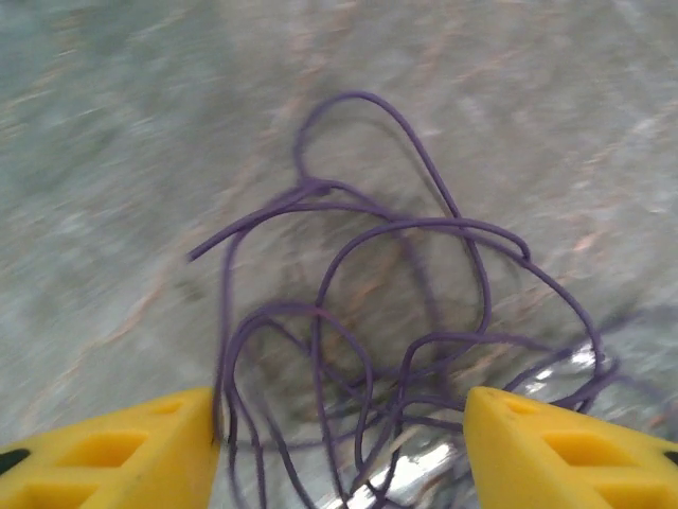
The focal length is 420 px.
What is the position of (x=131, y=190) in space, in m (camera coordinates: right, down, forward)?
(-0.062, -0.018, 0.120)

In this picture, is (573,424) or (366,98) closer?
(573,424)

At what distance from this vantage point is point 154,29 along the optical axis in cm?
11.8

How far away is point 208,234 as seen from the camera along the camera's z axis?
0.119m

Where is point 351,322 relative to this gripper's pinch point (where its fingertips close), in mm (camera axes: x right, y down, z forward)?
(2, -15, 23)

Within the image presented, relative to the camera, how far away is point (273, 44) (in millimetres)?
115

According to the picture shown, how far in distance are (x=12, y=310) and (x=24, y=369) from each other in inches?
0.73

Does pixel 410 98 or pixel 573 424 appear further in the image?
pixel 410 98

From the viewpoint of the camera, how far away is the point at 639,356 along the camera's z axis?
0.111 metres

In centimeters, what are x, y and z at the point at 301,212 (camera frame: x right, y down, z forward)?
(-1.2, -1.1, 11.6)

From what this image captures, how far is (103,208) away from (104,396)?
0.184 ft

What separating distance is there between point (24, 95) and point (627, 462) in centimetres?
16.9

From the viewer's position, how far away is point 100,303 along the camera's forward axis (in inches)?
4.81

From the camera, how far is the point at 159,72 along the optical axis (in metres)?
0.118

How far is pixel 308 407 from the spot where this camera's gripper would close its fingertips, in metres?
0.029

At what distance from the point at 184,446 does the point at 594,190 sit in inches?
4.53

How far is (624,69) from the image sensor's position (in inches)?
4.28

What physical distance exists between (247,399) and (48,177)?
88 millimetres

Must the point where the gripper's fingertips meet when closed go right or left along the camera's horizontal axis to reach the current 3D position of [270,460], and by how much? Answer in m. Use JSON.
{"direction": "left", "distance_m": 0.022}

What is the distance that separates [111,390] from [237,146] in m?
0.082

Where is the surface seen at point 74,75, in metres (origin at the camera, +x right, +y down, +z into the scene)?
(-0.079, -0.051, 0.120)

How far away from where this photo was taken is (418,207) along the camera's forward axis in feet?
0.374

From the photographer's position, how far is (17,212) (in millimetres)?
123

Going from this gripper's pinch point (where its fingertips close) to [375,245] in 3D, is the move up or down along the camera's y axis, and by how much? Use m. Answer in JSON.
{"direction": "up", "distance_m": 0.037}
